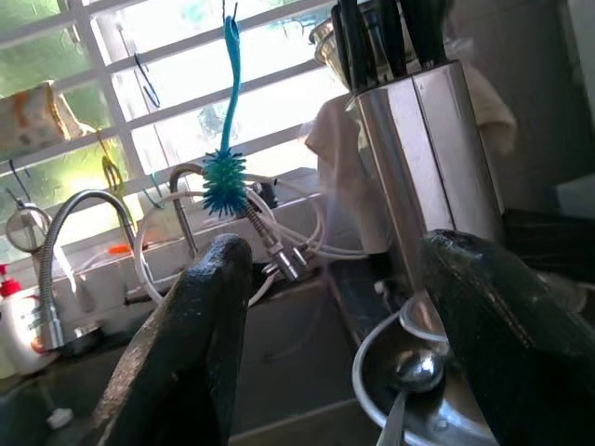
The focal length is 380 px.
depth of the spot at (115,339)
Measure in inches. The distance between the lens and the spot at (115,339) is 24.9 inches.
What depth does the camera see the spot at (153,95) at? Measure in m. The range from the camera to the spot at (153,95) is 0.668 metres.
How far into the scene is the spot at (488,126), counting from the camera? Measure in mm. From the viewpoint of this photo, the spot at (488,126) is 495 millimetres away.
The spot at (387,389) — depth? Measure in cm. The spot at (387,389) lies at roughly 25.5 centimetres from the camera.
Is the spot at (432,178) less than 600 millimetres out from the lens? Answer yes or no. yes
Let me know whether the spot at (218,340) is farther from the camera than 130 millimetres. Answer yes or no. no
